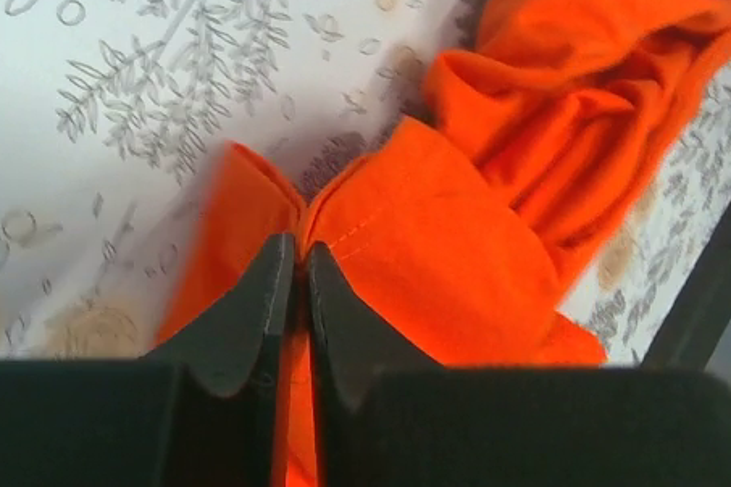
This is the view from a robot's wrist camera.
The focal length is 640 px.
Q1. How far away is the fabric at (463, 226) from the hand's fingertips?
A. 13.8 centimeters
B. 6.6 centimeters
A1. B. 6.6 centimeters

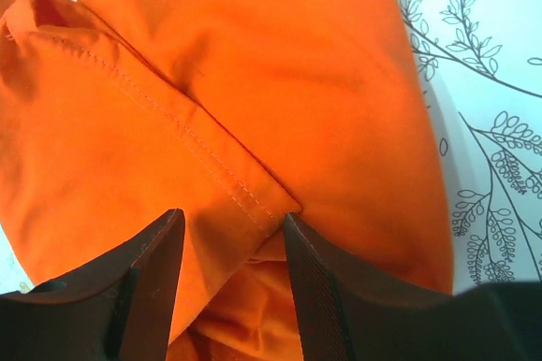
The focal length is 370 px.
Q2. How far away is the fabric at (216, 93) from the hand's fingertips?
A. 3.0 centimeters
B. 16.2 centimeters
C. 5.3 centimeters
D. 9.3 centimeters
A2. C. 5.3 centimeters

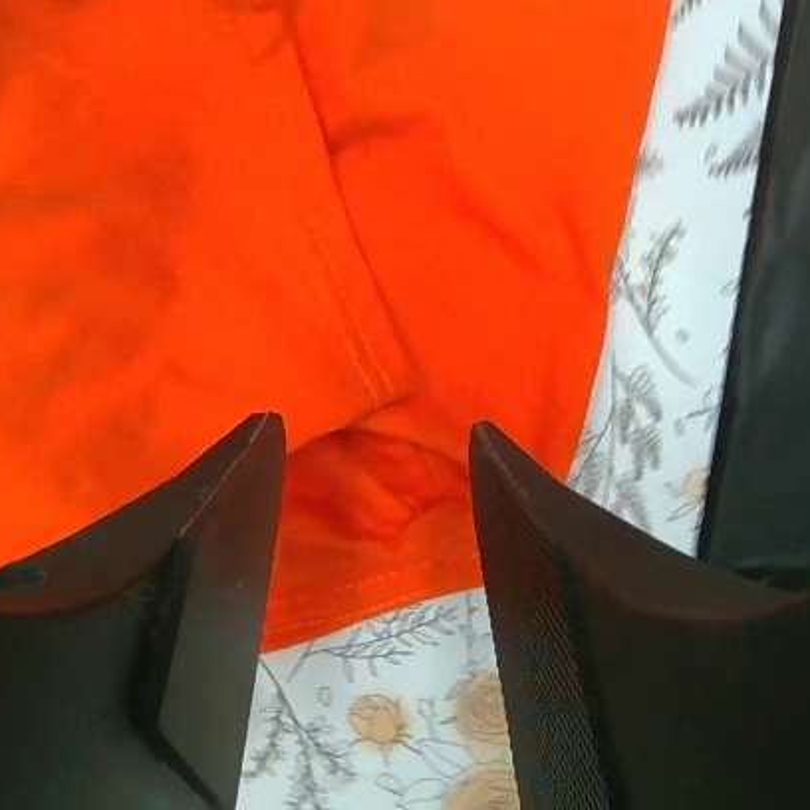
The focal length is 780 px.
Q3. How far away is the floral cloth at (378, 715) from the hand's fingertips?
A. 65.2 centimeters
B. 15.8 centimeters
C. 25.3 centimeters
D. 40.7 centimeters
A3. B. 15.8 centimeters

